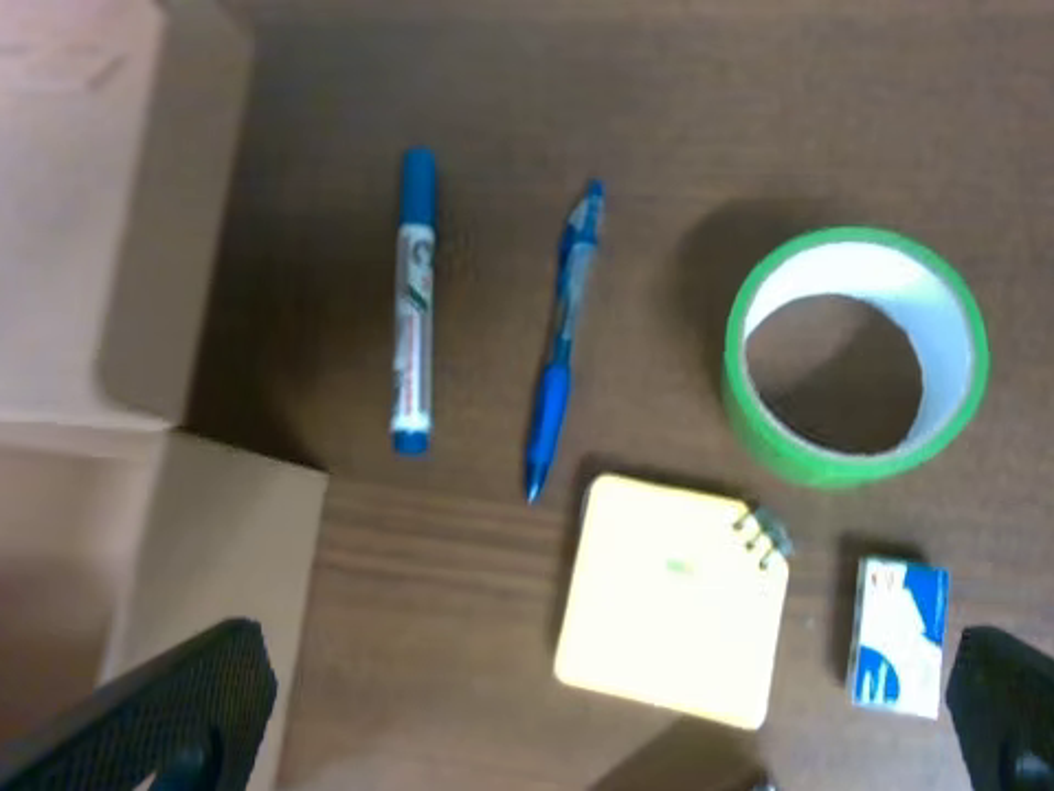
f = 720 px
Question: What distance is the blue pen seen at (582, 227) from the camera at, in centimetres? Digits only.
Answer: 31

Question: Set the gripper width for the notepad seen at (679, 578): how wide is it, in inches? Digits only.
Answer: 3

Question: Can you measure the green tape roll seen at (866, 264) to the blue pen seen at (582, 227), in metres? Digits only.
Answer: 0.12

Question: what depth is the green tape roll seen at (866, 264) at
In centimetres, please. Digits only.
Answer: 27

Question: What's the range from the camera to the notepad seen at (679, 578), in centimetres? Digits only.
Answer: 27

